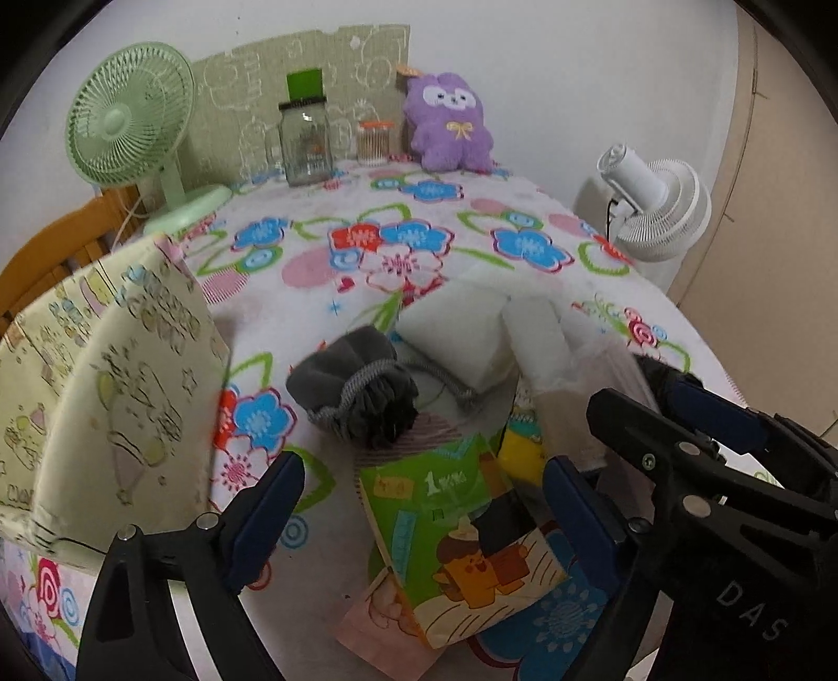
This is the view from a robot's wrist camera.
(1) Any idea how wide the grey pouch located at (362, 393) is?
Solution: 49 mm
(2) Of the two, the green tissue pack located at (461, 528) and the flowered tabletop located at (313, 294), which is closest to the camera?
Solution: the green tissue pack
